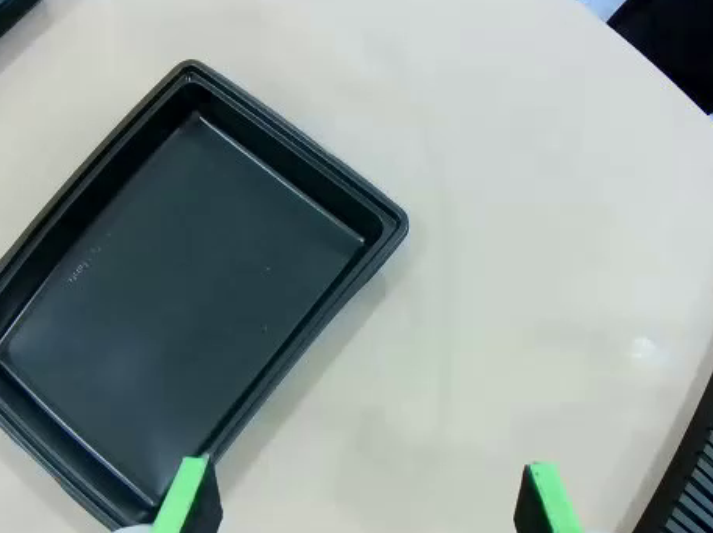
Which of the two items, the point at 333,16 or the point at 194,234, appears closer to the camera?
the point at 194,234

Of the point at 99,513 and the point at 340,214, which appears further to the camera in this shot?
the point at 340,214

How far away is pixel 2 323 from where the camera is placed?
236 millimetres

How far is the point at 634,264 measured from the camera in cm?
30.6

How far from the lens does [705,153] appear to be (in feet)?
1.111

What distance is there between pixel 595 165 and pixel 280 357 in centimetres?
22.1

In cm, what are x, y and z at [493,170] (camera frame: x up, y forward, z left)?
(5.5, 30.6, -7.7)

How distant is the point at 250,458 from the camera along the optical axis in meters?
0.249

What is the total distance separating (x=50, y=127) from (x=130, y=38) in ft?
0.232

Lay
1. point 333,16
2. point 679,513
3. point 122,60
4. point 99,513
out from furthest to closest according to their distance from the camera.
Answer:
point 333,16, point 122,60, point 679,513, point 99,513

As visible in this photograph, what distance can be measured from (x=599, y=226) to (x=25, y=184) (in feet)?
1.066

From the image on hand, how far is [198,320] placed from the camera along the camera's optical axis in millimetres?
260

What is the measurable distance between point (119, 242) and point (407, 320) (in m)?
0.150

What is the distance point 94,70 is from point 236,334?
17.7cm

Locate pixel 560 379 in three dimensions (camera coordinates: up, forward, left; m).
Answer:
(-0.059, 0.281, -0.110)

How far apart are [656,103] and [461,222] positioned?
184 mm

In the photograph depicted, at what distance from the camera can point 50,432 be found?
0.730 feet

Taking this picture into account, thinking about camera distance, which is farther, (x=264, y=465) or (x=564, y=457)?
(x=564, y=457)

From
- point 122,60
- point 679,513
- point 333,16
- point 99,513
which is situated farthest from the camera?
point 333,16

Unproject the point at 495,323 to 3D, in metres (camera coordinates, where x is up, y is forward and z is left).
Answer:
(-0.029, 0.283, -0.072)

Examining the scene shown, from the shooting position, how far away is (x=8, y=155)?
267 mm

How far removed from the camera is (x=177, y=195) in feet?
0.896

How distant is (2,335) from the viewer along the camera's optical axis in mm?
240
